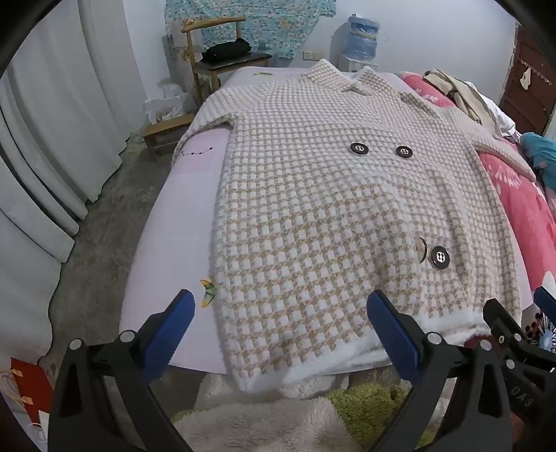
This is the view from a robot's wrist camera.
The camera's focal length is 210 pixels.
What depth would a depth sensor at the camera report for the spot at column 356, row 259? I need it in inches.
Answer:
approx. 7.2 inches
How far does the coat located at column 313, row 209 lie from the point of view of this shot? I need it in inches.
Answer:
approx. 8.1 inches
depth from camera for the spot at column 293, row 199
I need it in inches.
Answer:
approx. 8.7 inches
